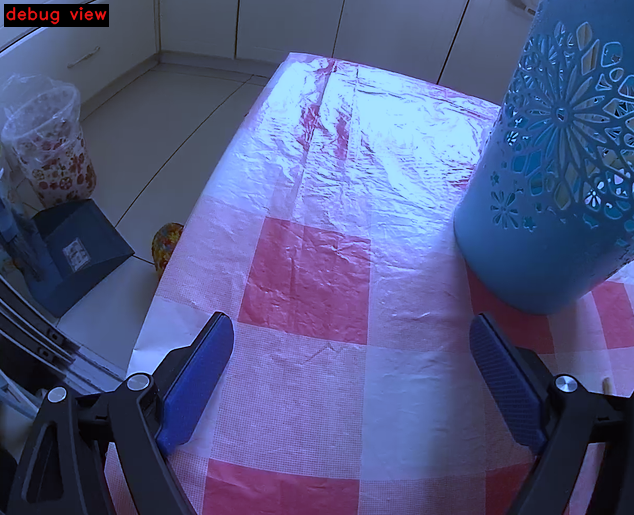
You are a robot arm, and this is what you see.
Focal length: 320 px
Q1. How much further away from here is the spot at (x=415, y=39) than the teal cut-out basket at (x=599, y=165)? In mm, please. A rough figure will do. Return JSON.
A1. {"value_mm": 741}

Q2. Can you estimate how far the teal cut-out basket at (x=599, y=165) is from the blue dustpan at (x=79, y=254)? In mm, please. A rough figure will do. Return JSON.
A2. {"value_mm": 803}

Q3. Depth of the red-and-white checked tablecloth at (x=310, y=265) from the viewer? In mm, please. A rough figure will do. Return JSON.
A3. {"value_mm": 150}

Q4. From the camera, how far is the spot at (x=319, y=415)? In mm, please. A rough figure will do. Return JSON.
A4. {"value_mm": 113}

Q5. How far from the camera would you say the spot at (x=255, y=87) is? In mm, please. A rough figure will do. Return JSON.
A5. {"value_mm": 1044}

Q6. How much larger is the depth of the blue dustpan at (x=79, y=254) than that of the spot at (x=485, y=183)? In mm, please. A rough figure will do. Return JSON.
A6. {"value_mm": 435}

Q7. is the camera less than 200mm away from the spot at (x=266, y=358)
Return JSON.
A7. {"value": true}

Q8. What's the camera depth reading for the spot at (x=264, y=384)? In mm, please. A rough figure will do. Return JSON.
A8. {"value_mm": 117}

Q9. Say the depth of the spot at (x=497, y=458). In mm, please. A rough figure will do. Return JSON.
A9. {"value_mm": 105}

